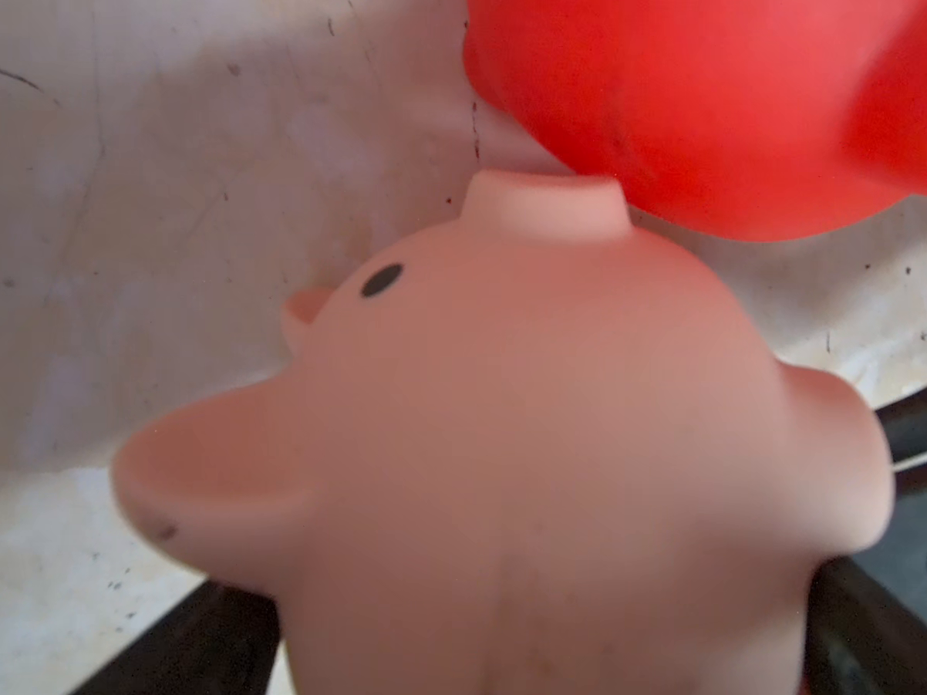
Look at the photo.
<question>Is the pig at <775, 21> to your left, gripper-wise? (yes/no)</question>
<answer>no</answer>
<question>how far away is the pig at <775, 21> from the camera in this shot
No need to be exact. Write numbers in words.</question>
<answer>seven centimetres</answer>
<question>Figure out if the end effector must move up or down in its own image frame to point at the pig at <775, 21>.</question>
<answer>up</answer>
